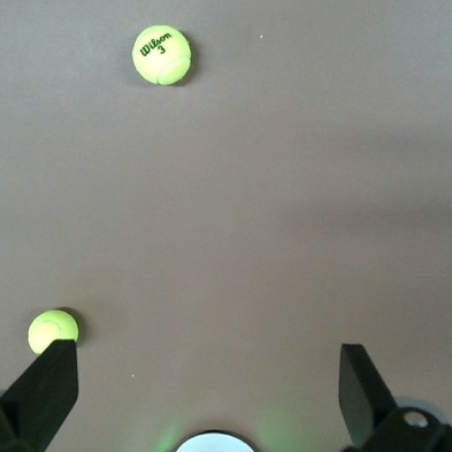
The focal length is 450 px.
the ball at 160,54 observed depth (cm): 50.9
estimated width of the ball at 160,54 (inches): 2.6
